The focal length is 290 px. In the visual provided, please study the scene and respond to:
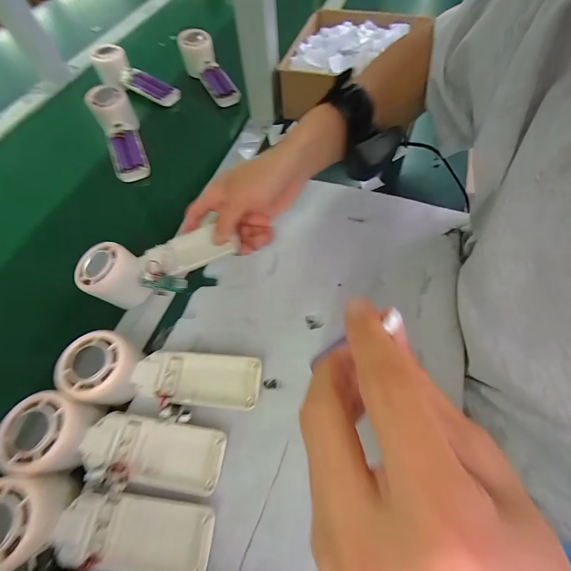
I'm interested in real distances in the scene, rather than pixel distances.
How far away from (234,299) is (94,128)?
0.515 meters

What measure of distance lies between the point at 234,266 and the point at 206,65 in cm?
43.9

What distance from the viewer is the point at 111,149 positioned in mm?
441

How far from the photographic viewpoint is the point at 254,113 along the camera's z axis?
2.977 ft

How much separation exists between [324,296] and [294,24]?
3.395 feet

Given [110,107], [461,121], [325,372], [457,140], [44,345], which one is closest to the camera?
[325,372]

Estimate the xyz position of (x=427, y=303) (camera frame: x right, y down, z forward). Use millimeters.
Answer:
(143, 18, 295)

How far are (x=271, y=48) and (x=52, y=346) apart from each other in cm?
55.9

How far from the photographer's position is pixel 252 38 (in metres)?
0.626

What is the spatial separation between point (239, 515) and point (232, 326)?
15.8cm

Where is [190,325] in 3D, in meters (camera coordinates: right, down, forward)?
(-0.099, 0.041, 0.305)

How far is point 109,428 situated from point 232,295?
0.160 metres

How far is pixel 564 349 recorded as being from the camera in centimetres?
18.4

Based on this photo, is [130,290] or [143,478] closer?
[143,478]

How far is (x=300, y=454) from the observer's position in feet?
0.802

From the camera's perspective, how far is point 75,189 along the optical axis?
55.4 centimetres

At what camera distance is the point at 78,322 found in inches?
15.07

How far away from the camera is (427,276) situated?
31.3 centimetres

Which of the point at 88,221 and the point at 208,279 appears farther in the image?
the point at 88,221

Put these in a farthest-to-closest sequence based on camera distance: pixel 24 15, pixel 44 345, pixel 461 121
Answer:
1. pixel 24 15
2. pixel 44 345
3. pixel 461 121

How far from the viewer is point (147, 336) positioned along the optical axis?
0.324 m

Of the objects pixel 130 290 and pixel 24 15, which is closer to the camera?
pixel 130 290

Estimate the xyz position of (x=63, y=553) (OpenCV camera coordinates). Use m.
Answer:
(-0.156, 0.189, 0.204)
